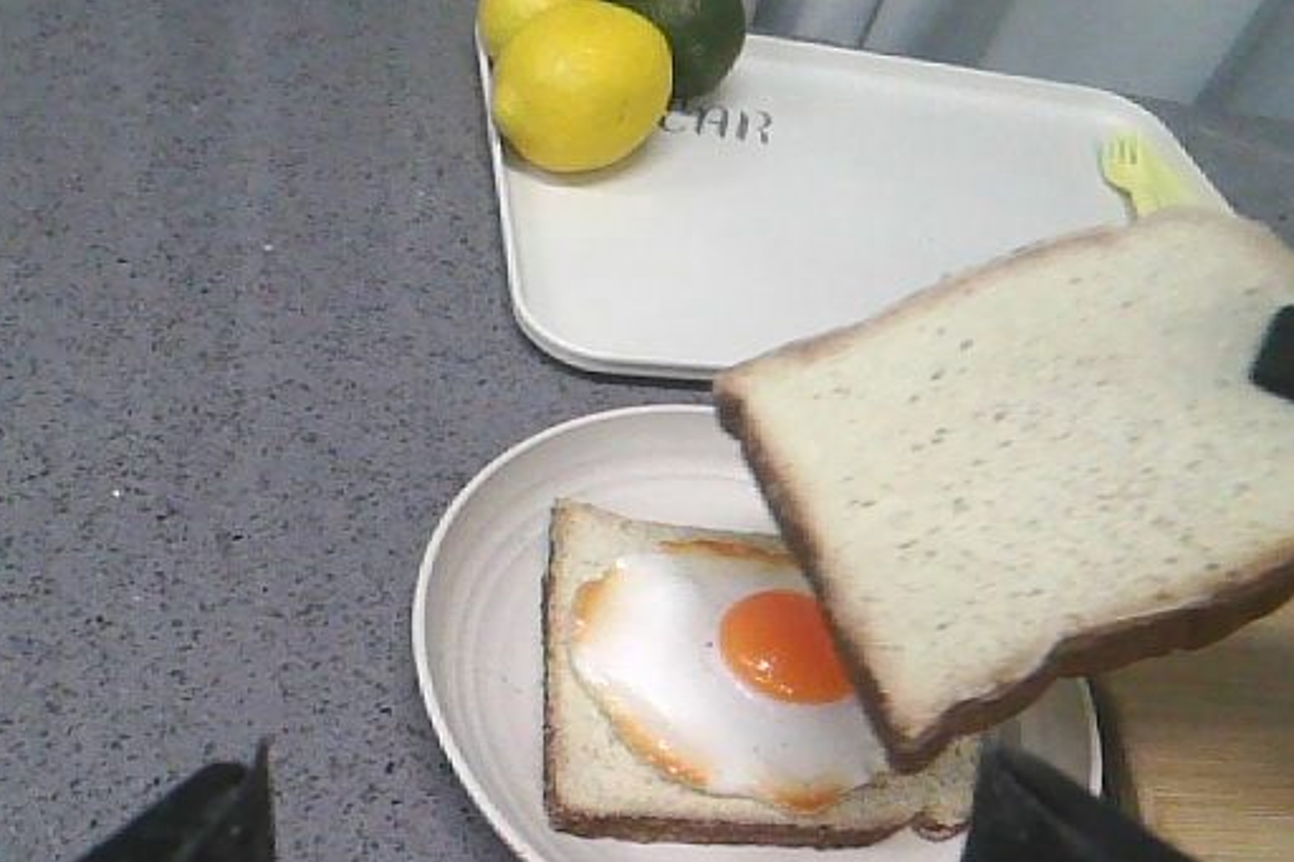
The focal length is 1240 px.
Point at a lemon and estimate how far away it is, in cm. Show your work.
Location: (587, 72)
Edge pixels: (494, 85), (671, 85)
Size in the image = 671 − 494 = 177 px
Real size ≈ 7.4 cm
Distance = focal length × real size / size in the image = 1240 × 7.4 / 177 = 51.8 cm
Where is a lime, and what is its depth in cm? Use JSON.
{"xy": [708, 59], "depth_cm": 56.3}
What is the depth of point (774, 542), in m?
0.391
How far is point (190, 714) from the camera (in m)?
0.326
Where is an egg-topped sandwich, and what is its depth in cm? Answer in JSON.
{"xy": [703, 716], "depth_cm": 33.3}
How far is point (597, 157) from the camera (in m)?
0.519
